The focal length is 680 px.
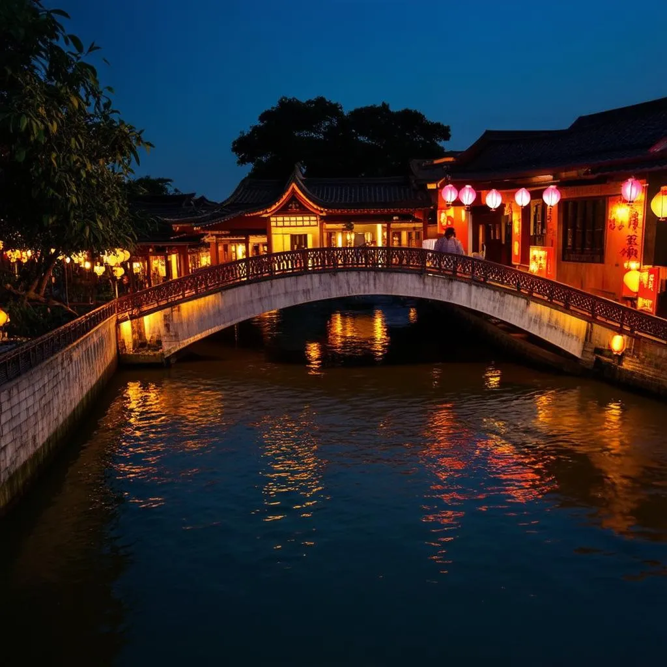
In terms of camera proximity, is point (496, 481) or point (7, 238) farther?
point (7, 238)

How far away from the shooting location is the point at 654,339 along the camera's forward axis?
18.1 meters

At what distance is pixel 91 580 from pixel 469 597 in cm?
537

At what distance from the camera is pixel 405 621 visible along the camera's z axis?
8695mm

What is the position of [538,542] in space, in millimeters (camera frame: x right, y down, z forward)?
(3258, 3331, 10773)

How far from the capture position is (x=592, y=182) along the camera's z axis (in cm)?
2195

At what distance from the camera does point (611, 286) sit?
21766mm

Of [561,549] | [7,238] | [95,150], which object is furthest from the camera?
[7,238]

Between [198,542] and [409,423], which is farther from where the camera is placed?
[409,423]

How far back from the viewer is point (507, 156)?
99.0 feet

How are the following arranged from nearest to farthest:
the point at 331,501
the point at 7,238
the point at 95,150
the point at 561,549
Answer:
the point at 561,549
the point at 331,501
the point at 95,150
the point at 7,238

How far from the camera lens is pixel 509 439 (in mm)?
16125

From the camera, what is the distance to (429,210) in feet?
124

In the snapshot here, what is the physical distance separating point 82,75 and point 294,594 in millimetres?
10477

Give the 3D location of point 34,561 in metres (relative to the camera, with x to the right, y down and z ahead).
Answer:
(-4.55, 3.48, 10.32)

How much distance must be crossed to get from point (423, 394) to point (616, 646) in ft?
40.4

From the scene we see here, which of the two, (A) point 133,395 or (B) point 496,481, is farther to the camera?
(A) point 133,395

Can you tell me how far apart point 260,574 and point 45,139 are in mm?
8889

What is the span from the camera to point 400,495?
12.8m

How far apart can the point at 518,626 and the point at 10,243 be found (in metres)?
16.8

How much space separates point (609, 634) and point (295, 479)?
679 centimetres

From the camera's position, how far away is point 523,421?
1752 cm

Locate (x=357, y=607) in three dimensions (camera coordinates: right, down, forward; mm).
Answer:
(317, 3652, 9031)
